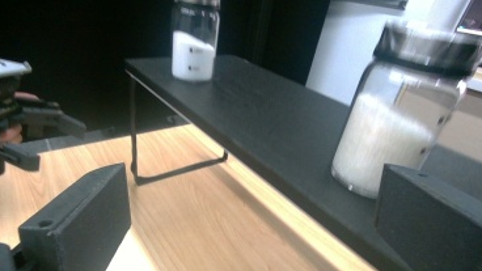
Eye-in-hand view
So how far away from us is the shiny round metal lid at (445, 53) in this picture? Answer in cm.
18.2 centimetres
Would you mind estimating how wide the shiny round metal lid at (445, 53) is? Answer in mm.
25 millimetres
